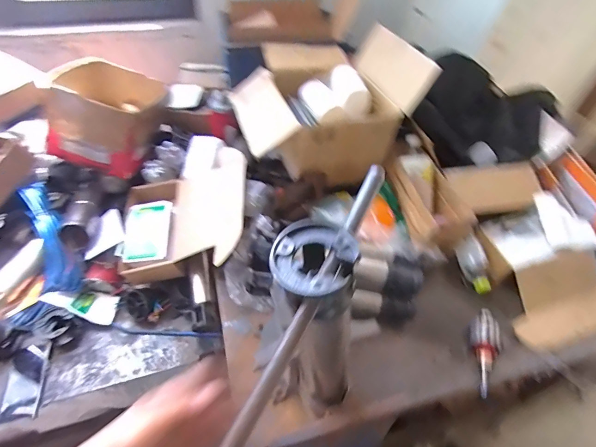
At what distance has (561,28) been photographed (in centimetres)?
135.6

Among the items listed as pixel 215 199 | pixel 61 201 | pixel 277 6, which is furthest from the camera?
pixel 277 6

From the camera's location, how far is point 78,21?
1.232 m

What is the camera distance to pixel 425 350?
0.795 metres

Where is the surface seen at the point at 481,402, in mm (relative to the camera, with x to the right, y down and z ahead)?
(607, 595, 1189)

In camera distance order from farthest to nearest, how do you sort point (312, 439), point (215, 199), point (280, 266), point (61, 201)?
point (61, 201), point (215, 199), point (312, 439), point (280, 266)

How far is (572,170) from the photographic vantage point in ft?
3.240

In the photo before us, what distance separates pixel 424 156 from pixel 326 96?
1.032 feet

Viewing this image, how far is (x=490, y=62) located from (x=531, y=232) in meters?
0.743

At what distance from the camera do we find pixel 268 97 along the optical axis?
91.3cm

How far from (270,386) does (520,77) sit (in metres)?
1.682

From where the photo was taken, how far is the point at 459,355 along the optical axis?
0.776 metres

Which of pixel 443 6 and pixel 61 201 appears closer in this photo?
pixel 61 201

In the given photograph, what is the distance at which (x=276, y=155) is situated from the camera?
1078 millimetres

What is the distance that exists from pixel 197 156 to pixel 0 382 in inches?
26.61

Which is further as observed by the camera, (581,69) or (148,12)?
(581,69)

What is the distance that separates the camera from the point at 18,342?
0.827 m

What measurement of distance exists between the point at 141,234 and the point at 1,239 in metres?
0.372

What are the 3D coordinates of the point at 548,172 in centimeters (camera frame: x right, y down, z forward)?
(71.2, -14.6, 101.8)

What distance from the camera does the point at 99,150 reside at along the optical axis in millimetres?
913

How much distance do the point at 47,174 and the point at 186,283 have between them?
0.536m

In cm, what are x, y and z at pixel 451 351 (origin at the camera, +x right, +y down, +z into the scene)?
(33.8, 28.1, 79.0)

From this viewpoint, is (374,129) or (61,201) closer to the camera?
(374,129)
